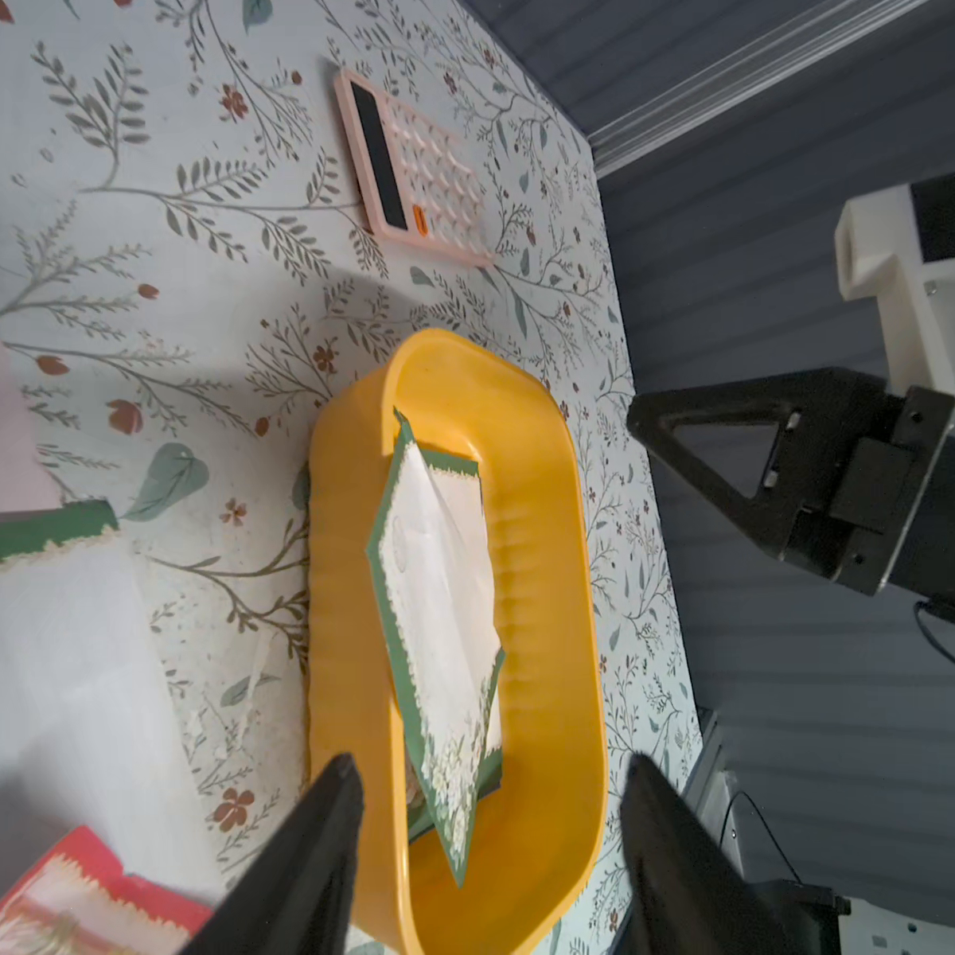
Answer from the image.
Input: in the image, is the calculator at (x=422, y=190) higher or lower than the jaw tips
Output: higher
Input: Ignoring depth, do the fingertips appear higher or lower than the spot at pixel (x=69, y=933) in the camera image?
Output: higher
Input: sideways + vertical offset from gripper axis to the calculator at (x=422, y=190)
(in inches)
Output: left by 1.6 inches, then up by 3.4 inches
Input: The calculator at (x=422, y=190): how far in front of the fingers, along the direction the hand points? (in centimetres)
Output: about 30.3 centimetres
